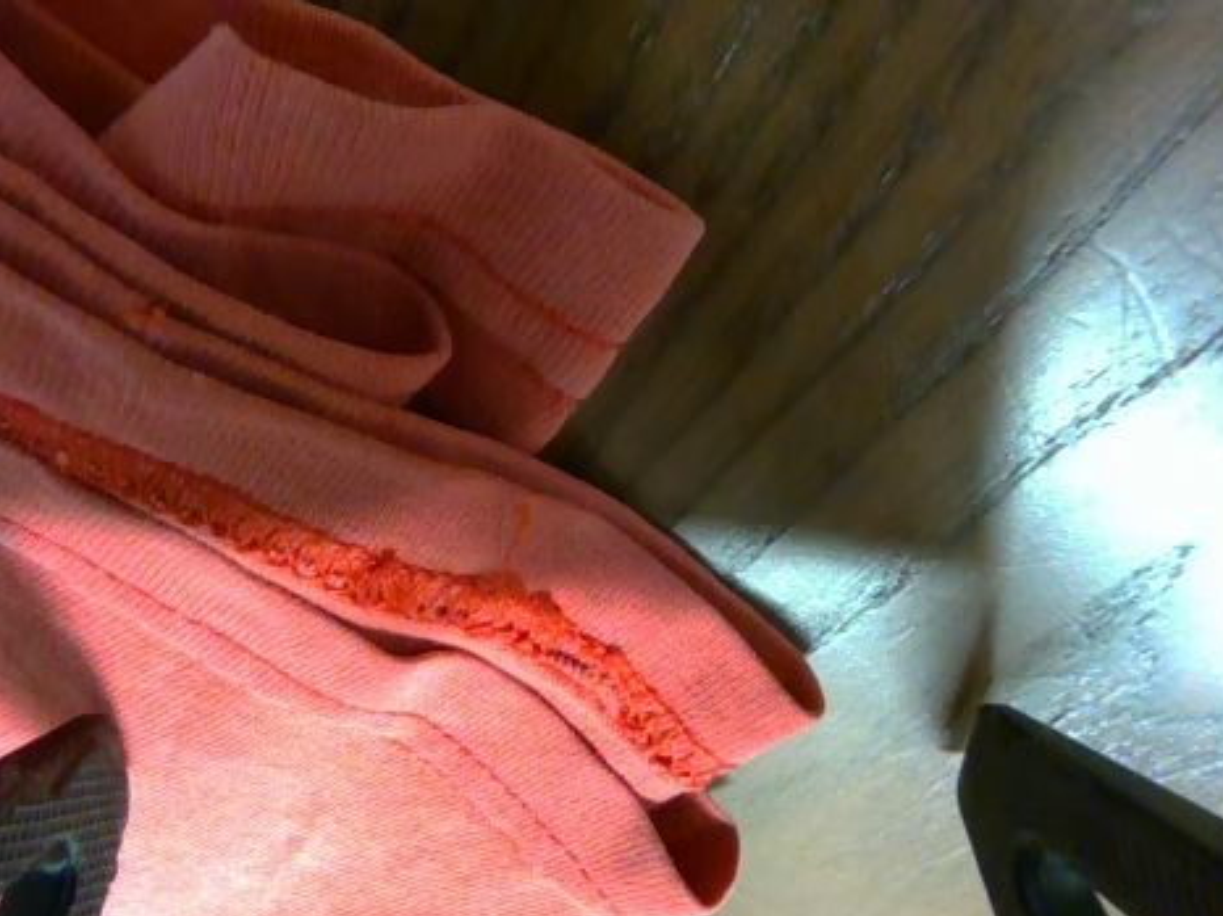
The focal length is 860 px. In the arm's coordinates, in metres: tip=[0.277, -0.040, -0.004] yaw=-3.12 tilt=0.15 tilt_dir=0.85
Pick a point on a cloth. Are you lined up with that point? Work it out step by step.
Cloth: at (179, 292)
Going straight down, the gripper lands at: (536, 766)
Gap right in the picture ≈ -0.024 m
Gap up in the picture ≈ 0.060 m
Picture right, in the arm's axes = (cos(yaw), sin(yaw)) = (cos(-3.12), sin(-3.12)) = (-1.000, -0.022)
Picture up, in the arm's axes = (-sin(yaw), cos(yaw)) = (0.022, -1.000)
Move = gap right * picture right + gap up * picture up = -0.024 * (-1.000, -0.022) + 0.060 * (0.022, -1.000) = (0.025, -0.059) m
Goal = tip + move = (0.277, -0.040) + (0.025, -0.059) = (0.302, -0.099) m
Length of the move = sqrt(0.025^2 + (-0.059)^2) = 0.064 m
Lined up (within 0.02 m)? 0.064 >= 0.02, so no
